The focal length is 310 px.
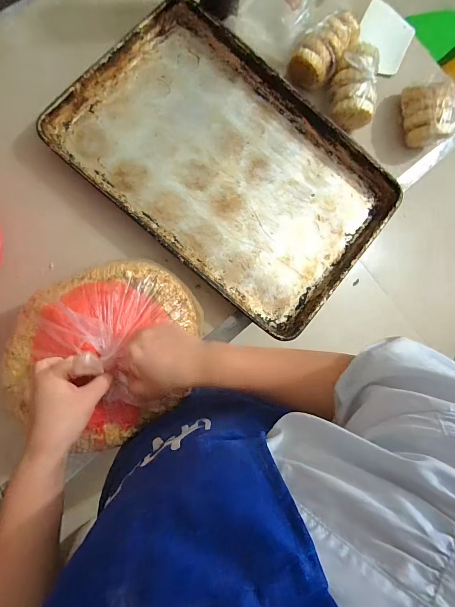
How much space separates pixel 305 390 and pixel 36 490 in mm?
299

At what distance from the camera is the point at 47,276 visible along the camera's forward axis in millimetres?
561

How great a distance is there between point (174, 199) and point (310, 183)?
0.281 m

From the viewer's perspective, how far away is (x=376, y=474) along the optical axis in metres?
0.184

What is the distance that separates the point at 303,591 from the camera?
14.4 centimetres

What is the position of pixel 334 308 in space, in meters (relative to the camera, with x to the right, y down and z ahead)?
(0.507, 0.024, 1.475)

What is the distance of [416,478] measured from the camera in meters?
0.168

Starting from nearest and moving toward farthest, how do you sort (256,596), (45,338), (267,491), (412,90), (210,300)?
(256,596), (267,491), (45,338), (210,300), (412,90)

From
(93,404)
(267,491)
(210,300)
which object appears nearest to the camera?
(267,491)

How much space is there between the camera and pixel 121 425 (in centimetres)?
43.7

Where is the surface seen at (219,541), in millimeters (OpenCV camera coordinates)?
(-5, 132, 174)

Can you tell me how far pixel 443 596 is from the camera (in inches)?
5.34

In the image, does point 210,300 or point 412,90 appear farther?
point 412,90

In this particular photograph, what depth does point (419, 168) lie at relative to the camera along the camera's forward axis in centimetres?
74.2

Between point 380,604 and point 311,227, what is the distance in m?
0.583

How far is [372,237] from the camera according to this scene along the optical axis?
1.991ft

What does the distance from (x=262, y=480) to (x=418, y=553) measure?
8.6 cm

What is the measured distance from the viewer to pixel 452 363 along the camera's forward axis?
29.6cm

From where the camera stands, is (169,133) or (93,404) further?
(169,133)

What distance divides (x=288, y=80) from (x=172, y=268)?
0.442m

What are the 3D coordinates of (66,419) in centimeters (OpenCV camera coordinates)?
(-17.8, 12.8, 34.3)

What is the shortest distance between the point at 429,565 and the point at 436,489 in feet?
0.110

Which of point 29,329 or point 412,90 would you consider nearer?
point 29,329
